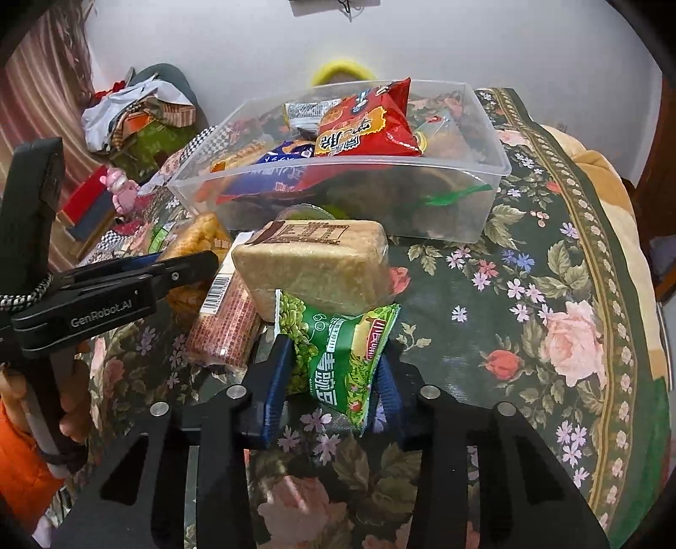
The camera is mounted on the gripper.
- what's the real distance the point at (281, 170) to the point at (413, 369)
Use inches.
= 5.4
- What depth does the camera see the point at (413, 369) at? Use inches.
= 3.6
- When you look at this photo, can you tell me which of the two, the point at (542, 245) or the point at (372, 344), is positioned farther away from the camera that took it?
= point at (542, 245)
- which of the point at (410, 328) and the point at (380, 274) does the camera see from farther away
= point at (410, 328)
